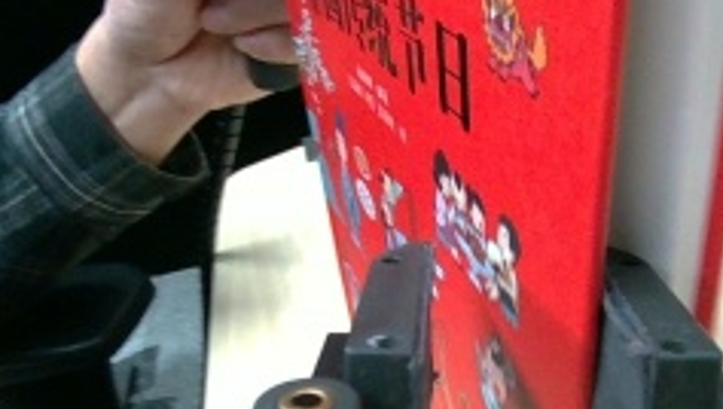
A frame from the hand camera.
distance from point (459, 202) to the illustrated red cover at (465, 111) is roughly 0.024m
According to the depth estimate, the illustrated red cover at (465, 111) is 0.100m from the camera.
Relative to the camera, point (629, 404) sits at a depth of 0.070m.
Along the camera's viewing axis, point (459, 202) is 0.120m out.
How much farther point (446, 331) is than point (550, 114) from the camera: 0.084m.
